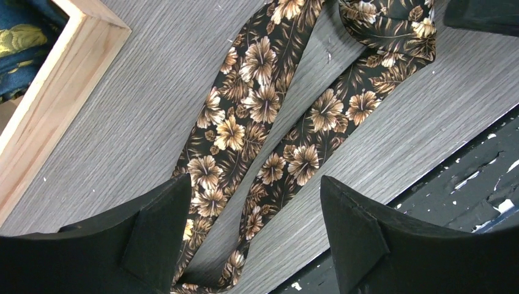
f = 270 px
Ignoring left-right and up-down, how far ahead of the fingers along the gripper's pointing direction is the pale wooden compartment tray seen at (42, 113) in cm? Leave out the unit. 4.9
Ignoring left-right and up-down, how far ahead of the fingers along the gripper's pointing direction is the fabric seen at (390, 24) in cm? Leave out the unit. 6.5
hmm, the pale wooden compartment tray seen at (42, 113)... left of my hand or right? left
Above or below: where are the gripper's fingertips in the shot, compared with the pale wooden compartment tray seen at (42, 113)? Below.
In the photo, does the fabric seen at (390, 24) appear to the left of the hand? No.
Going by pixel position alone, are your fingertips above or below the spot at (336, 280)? Above.
